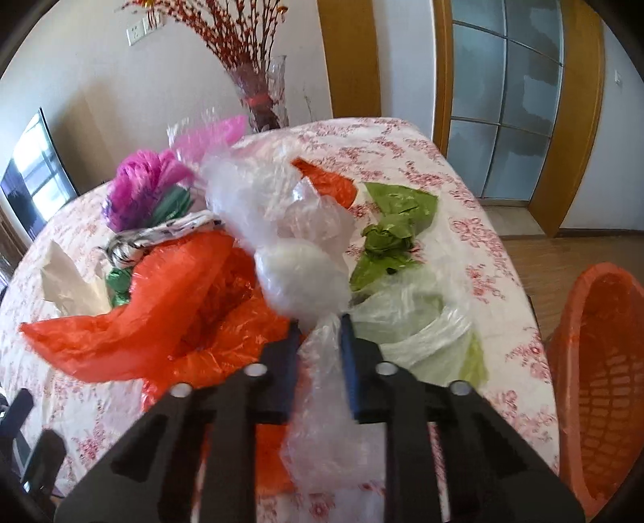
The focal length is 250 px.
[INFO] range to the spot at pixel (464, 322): 11.6 cm.
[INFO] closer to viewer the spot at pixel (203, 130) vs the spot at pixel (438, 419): The spot at pixel (438, 419).
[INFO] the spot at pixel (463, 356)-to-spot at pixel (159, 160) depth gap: 5.1 cm.
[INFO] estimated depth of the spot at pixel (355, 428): 10.0 cm.
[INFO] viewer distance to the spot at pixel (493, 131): 94.2 cm.
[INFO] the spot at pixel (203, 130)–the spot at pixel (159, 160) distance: 5.5 cm.
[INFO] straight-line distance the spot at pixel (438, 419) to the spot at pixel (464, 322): 7.2 cm.
